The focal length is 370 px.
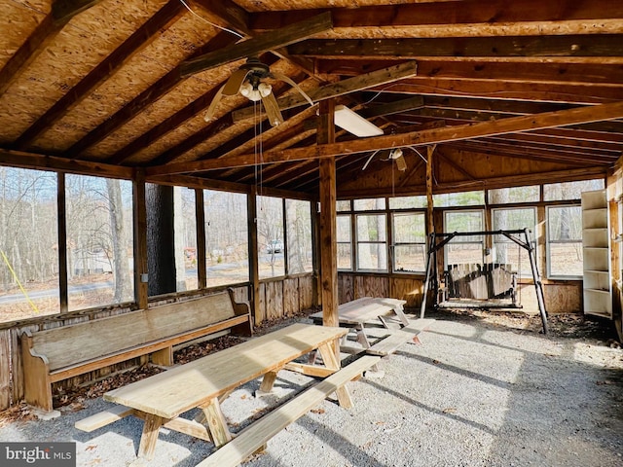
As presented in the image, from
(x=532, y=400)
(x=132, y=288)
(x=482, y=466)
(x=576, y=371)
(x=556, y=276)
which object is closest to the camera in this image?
(x=482, y=466)

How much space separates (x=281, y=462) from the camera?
2.81 m

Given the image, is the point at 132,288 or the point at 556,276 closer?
the point at 132,288

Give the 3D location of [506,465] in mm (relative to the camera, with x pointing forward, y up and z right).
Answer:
(2670, -1668, 1402)

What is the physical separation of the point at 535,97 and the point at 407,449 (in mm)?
3436

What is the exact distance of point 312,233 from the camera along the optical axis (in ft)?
30.4

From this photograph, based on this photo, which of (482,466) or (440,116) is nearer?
(482,466)

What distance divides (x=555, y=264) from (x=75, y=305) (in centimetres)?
806

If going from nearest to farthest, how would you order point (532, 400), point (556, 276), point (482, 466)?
point (482, 466), point (532, 400), point (556, 276)

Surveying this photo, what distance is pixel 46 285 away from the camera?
14.6ft

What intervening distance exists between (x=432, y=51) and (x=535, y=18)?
0.89 meters

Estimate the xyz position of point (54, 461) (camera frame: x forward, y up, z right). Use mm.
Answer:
(3031, -1862, -2100)

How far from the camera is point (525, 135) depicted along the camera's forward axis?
563cm

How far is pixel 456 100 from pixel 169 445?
500 centimetres

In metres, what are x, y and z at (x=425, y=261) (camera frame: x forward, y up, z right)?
(8.25, -0.62, 2.54)

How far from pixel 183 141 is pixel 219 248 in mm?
2219

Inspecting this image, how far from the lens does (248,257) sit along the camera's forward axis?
7297 millimetres

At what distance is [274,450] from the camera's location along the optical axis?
2.96 meters

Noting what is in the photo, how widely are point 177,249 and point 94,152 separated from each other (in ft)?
7.08

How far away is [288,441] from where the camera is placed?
3098mm

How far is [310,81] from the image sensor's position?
4551 millimetres

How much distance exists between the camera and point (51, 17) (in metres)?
2.63
